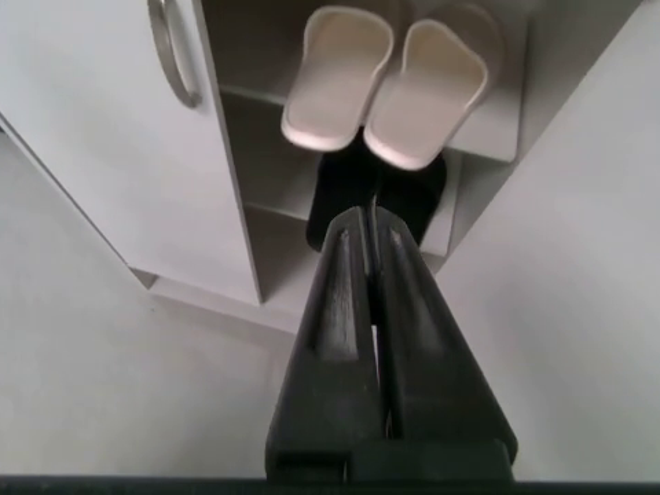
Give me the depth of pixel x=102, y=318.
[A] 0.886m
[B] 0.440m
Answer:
[A] 0.886m
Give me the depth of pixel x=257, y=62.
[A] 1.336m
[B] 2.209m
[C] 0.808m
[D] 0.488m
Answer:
[D] 0.488m
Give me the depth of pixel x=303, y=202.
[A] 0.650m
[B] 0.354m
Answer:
[A] 0.650m
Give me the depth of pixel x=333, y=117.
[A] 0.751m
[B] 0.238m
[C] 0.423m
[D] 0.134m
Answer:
[C] 0.423m
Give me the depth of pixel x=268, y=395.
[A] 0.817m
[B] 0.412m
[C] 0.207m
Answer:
[A] 0.817m
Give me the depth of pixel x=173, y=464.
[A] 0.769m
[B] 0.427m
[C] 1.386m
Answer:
[A] 0.769m
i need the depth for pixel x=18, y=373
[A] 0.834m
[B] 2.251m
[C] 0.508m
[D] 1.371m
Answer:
[A] 0.834m
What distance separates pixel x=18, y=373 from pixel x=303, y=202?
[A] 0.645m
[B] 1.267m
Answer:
[A] 0.645m
